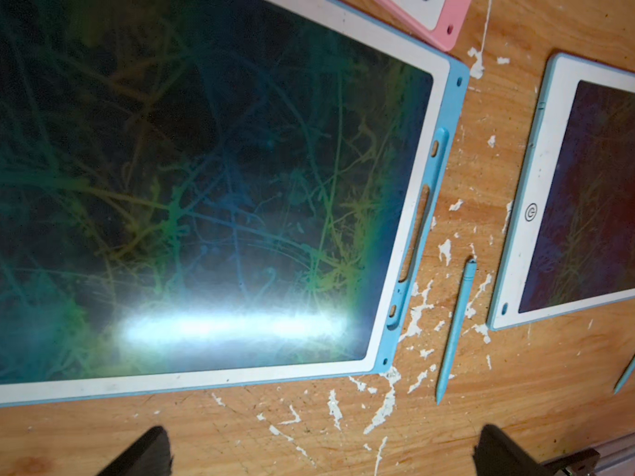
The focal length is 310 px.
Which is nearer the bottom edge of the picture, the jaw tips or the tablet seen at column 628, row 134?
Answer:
the jaw tips
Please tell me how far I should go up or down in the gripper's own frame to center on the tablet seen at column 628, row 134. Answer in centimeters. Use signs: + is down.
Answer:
-6.6
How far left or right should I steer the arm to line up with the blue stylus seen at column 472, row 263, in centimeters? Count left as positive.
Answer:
-11.3
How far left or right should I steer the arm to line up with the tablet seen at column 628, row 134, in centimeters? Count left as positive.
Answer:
-25.6
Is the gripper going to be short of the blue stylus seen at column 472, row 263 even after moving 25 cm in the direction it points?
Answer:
no
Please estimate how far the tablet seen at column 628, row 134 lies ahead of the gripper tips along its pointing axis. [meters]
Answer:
0.212
